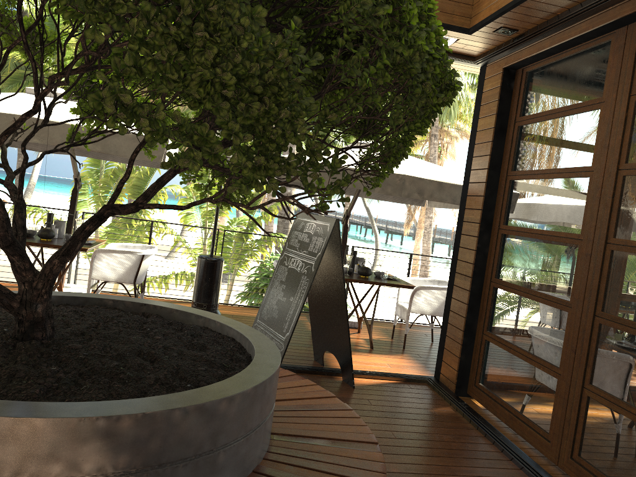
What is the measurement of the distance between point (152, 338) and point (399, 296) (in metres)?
4.68

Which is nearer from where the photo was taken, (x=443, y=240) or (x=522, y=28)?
(x=522, y=28)

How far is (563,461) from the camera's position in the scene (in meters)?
3.47

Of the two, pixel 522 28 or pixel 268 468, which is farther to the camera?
pixel 522 28

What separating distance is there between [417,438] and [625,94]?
257cm

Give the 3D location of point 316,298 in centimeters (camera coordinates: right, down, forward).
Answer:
(-1, 64, 501)

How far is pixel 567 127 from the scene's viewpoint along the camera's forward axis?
3913 mm

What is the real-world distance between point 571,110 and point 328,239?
1.99m

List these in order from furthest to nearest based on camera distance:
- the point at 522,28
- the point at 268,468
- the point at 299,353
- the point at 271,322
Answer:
the point at 299,353 → the point at 271,322 → the point at 522,28 → the point at 268,468

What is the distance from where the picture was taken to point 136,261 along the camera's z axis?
221 inches

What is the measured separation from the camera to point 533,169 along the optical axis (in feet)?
14.0

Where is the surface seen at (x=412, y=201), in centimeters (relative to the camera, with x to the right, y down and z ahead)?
(133, -37, 774)

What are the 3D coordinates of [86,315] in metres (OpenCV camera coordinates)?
(-1.06, 0.40, 2.52)

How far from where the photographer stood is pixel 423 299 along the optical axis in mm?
6212

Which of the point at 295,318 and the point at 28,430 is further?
the point at 295,318

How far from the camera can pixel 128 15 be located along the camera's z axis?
1.10m

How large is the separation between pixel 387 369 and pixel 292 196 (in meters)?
3.87

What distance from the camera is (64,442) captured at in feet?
4.63

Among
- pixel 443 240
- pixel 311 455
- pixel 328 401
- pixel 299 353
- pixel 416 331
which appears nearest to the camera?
pixel 311 455

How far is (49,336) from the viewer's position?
2035 mm

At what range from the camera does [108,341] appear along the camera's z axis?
2.12 metres

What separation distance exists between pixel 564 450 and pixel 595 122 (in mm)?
2123

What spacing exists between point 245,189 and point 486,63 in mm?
4226
